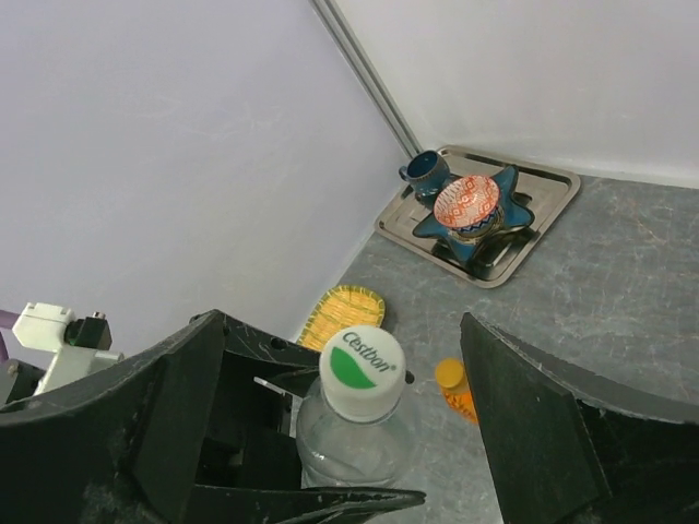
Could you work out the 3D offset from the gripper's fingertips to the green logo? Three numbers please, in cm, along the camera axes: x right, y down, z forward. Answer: (0.2, 1.9, 0.7)
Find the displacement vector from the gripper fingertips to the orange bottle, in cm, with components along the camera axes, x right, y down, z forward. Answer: (12.9, 11.7, 37.8)
